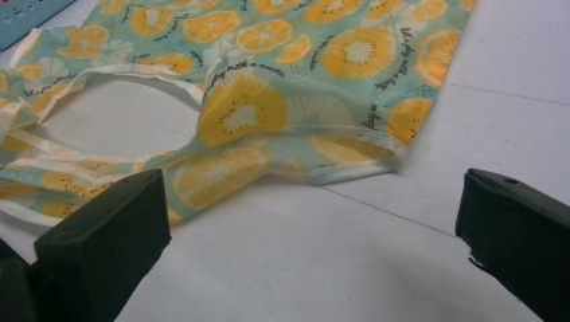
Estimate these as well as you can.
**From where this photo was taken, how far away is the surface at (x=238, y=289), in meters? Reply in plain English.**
I'd estimate 0.133 m.

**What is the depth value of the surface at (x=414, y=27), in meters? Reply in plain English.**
Roughly 0.191 m.

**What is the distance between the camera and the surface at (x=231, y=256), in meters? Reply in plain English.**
0.142 m.

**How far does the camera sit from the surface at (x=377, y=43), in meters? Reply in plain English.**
0.191 m, roughly.

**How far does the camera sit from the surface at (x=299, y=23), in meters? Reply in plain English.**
Roughly 0.237 m.

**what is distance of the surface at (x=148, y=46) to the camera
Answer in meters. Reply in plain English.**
I'd estimate 0.259 m.

